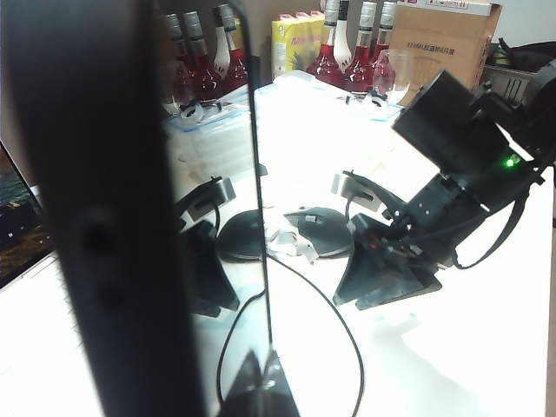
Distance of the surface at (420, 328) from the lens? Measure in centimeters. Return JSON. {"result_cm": 43.3}
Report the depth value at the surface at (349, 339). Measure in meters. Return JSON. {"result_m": 0.415}
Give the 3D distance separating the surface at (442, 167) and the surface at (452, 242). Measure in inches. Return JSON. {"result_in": 2.5}
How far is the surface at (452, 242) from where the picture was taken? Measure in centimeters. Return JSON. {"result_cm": 33.1}
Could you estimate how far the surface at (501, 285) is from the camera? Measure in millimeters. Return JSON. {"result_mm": 505}
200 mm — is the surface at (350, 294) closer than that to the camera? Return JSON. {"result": false}
